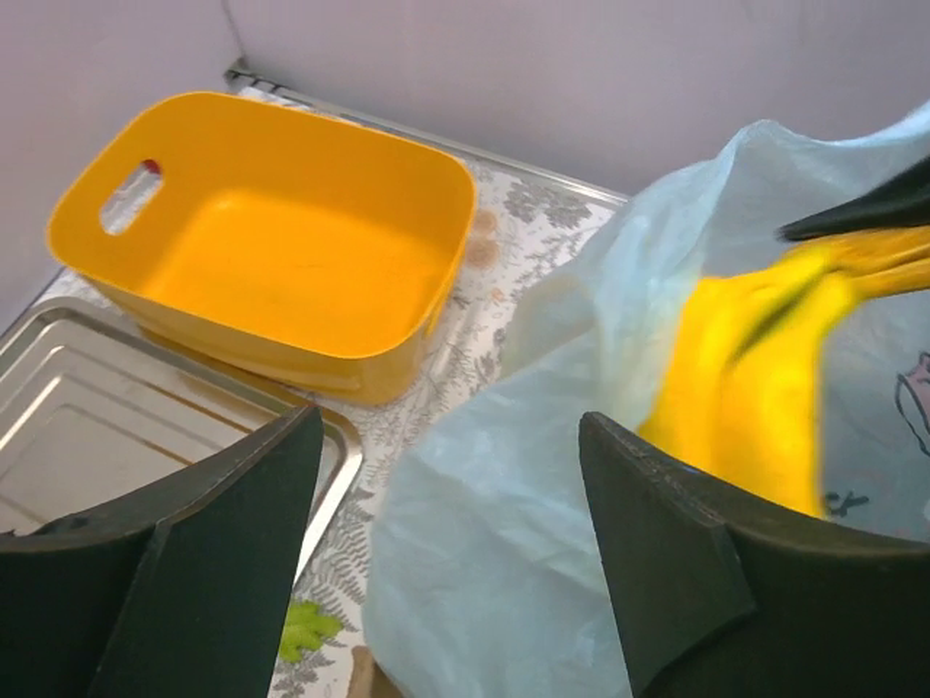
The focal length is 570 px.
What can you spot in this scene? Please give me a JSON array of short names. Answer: ["yellow-orange bin", "metal tray", "pale blue bag", "yellow item", "black gripper fingers", "green leaf shape", "patterned surface", "plain pale wall"]
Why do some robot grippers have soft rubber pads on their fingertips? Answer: Soft rubber adds friction and cushions the contact, so objects are held securely without being damaged.
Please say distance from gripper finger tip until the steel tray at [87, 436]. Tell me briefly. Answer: Around 449 millimetres to the steel tray at [87, 436].
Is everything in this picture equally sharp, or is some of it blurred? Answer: Some blur, mainly at the right
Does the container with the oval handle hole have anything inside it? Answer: No, it looks empty
